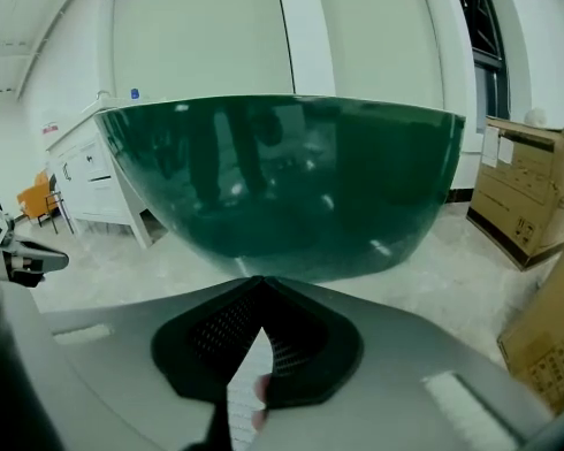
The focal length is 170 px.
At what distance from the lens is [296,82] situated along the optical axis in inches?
27.04

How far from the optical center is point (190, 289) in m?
0.601

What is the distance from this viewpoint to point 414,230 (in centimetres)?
45.8

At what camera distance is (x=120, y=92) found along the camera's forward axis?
0.814 metres

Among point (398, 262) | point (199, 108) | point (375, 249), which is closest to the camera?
point (199, 108)

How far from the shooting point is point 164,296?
56.6 cm

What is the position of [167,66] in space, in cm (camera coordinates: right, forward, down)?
(-77.9, 73.1, -106.0)

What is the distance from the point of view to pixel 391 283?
54.4 centimetres

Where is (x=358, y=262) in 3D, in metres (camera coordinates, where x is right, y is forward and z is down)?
(0.235, 0.524, 0.119)

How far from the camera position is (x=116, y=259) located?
2.395 ft

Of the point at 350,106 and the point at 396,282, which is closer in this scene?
the point at 350,106

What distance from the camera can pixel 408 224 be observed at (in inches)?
16.81

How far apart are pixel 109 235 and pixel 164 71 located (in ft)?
4.116

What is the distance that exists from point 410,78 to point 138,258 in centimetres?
188.7

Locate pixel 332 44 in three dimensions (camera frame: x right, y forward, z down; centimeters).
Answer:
(33.6, 70.0, -107.7)

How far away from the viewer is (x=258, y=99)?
0.699 ft

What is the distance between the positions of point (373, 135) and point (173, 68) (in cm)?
134.2

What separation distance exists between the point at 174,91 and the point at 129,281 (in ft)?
3.917

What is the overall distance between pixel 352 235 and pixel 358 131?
24.7 centimetres

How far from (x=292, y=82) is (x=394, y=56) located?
2.249 feet

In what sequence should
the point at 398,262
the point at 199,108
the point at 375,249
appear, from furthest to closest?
the point at 398,262
the point at 375,249
the point at 199,108

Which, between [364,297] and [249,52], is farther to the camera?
[249,52]

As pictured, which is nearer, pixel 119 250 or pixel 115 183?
pixel 115 183
